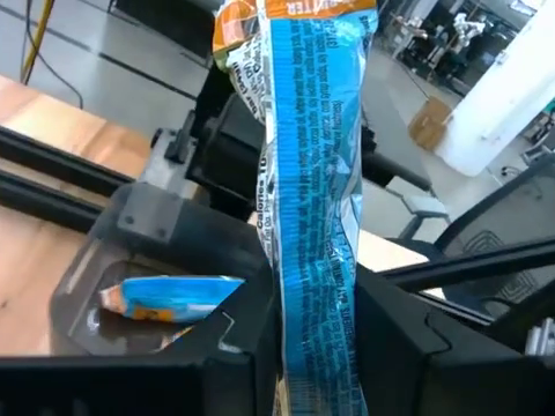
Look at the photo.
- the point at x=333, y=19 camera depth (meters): 0.082
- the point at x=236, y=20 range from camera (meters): 0.092
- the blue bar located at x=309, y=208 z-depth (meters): 0.083
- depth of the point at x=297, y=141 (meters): 0.082
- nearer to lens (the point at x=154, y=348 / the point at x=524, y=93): point at x=154, y=348
